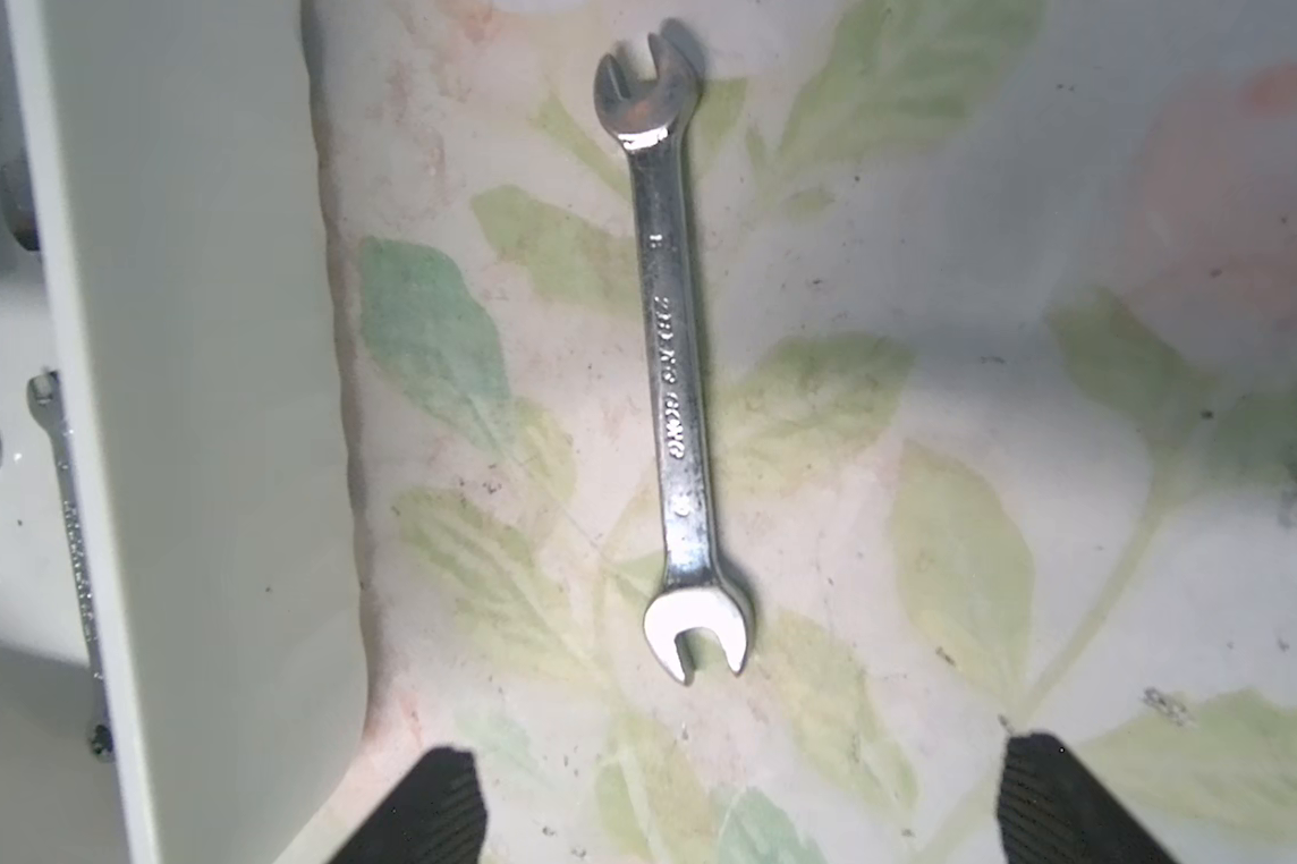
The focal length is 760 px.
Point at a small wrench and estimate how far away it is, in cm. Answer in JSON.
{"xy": [645, 115], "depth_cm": 14.8}
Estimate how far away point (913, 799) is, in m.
0.157
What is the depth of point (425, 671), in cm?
18.4
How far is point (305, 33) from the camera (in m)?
0.169
